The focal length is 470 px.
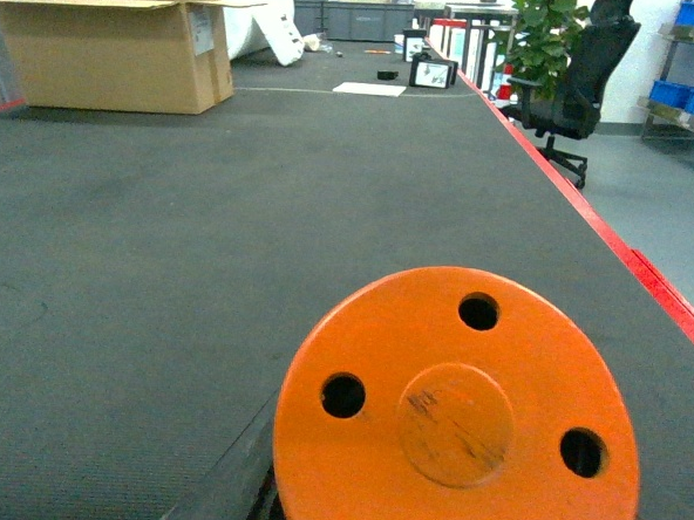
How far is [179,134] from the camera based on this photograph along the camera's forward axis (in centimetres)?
104.1

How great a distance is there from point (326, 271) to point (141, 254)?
0.229m

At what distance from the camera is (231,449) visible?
7.0 cm

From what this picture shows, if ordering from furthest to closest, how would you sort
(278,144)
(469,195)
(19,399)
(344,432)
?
1. (278,144)
2. (469,195)
3. (19,399)
4. (344,432)

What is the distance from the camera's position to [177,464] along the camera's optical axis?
331 millimetres

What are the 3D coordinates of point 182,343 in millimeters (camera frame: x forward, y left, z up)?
(439, 152, -78)

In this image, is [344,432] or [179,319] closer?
[344,432]

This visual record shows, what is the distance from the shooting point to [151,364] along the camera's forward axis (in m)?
0.413

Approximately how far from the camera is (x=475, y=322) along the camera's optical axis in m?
0.074

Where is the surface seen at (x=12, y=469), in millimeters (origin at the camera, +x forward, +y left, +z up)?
(328, 230, -144)

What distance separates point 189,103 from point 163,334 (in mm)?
885

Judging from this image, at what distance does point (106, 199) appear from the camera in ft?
2.384

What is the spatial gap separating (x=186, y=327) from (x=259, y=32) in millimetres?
1849

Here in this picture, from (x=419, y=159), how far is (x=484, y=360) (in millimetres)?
894

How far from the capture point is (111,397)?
38.1 centimetres

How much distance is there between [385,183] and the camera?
0.815 m

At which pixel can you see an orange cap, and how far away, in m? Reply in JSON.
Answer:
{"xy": [453, 405], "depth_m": 0.067}

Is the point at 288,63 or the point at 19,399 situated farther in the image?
the point at 288,63
